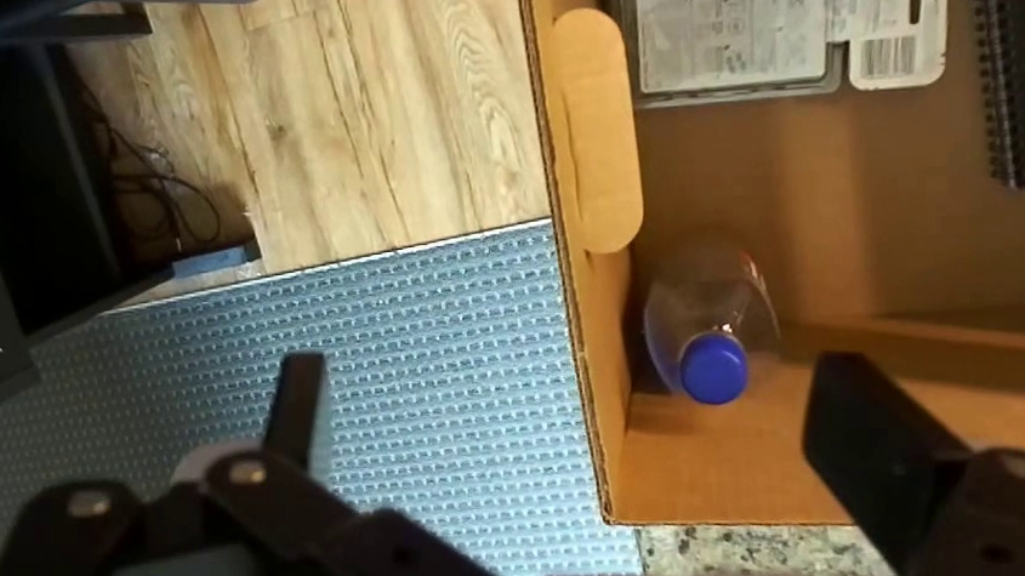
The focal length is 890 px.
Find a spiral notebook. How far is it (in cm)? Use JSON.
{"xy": [1019, 21], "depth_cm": 48.2}
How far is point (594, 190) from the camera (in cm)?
38.4
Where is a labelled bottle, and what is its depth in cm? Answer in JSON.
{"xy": [712, 328], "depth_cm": 44.6}
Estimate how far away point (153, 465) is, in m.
1.846
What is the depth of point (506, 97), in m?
1.440
